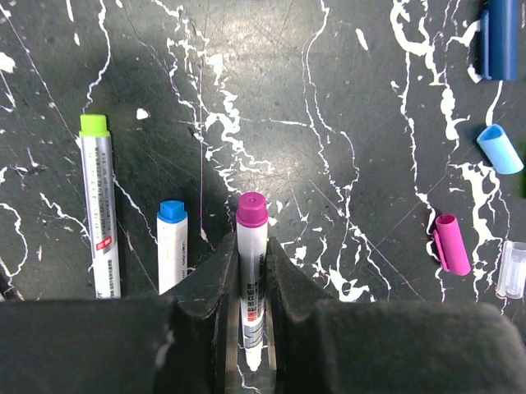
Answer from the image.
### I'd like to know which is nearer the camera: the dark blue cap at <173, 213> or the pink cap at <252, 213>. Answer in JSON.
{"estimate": "pink cap"}

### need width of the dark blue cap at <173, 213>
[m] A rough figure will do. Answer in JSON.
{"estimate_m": 0.01}

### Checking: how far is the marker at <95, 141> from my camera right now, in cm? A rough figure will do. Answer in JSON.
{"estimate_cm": 12}

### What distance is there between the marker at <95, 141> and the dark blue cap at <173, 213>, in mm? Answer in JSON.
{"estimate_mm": 40}

